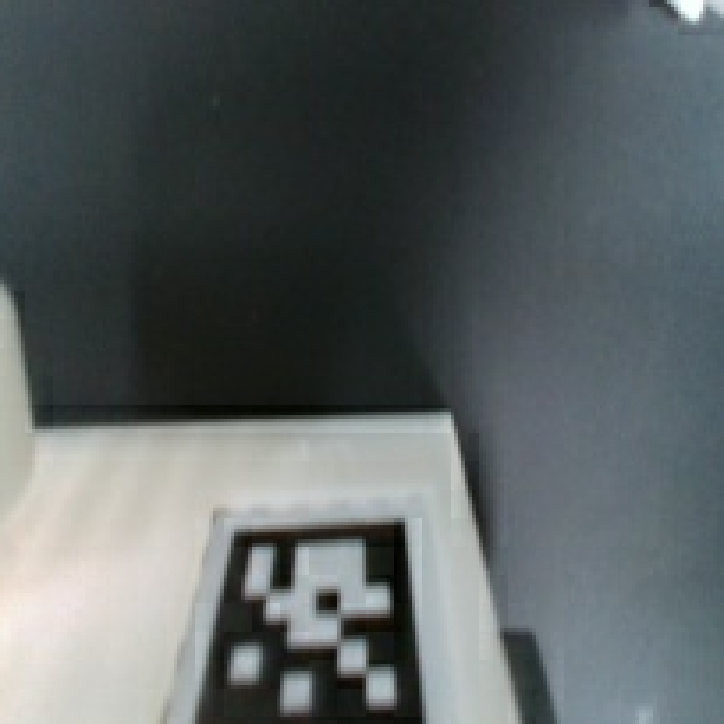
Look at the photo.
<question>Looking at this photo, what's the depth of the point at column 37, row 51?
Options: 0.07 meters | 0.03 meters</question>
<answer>0.07 meters</answer>
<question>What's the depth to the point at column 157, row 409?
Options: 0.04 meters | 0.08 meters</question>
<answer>0.08 meters</answer>
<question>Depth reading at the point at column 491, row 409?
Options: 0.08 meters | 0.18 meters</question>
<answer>0.08 meters</answer>
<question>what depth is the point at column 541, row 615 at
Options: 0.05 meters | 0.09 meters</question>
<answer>0.09 meters</answer>
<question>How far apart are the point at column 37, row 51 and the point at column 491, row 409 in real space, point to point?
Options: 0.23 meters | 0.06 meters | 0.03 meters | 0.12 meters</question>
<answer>0.06 meters</answer>
